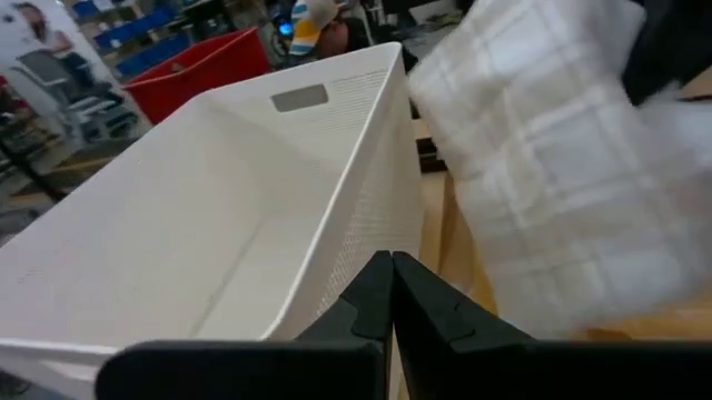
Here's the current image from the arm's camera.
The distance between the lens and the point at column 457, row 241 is 44.6 centimetres.
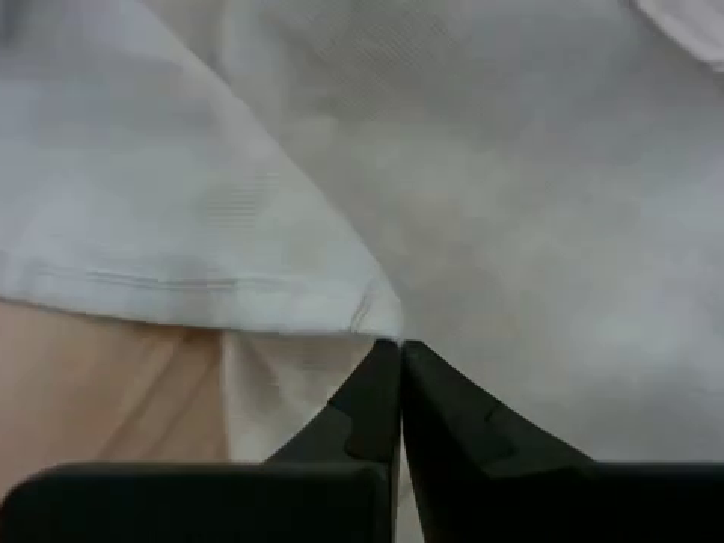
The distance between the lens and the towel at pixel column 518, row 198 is 18.1 centimetres.
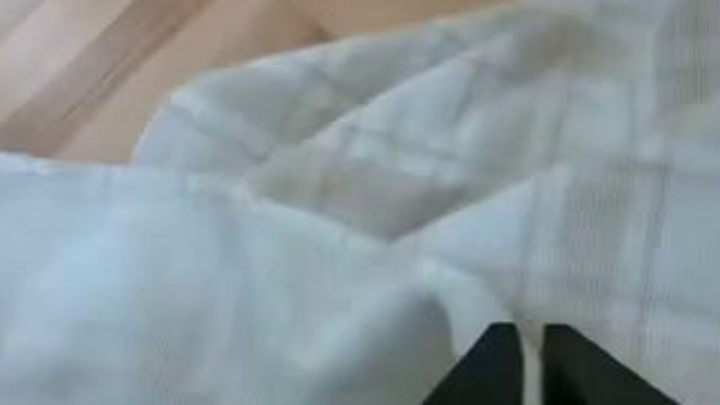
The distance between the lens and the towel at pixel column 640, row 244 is 20.8 centimetres.
